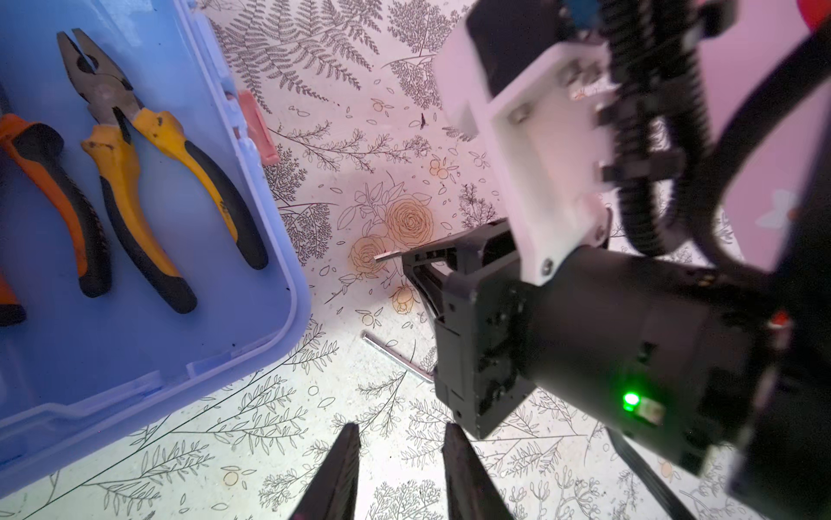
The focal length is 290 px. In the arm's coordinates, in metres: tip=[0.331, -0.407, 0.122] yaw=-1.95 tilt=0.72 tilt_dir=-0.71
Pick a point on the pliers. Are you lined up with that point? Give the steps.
Pliers: pixel (99, 80)
Going straight down, the gripper lands at: (355, 387)
Offset right in the picture ≈ -0.154 m
Offset up in the picture ≈ 0.169 m
Picture right, in the arm's axes = (cos(yaw), sin(yaw)) = (cos(-1.95), sin(-1.95)) = (-0.370, -0.929)
Picture up, in the arm's axes = (-sin(yaw), cos(yaw)) = (0.929, -0.370)
Move = offset right × picture right + offset up × picture up = -0.154 × (-0.370, -0.929) + 0.169 × (0.929, -0.370) = (0.214, 0.081) m
Target = tip + move = (0.331, -0.407) + (0.214, 0.081) = (0.545, -0.326) m
Distance to move = √(0.214² + 0.081²) = 0.229 m
Lined up (within 0.02 m)? 0.229 ≥ 0.02, so no
